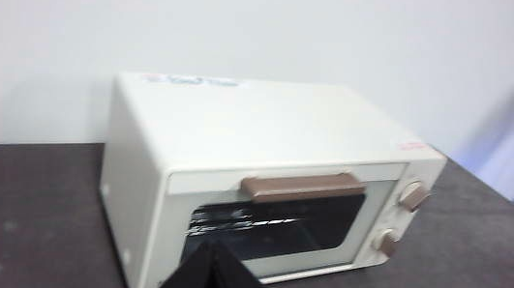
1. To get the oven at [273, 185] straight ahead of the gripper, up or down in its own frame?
down
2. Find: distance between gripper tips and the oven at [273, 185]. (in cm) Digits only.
29.7
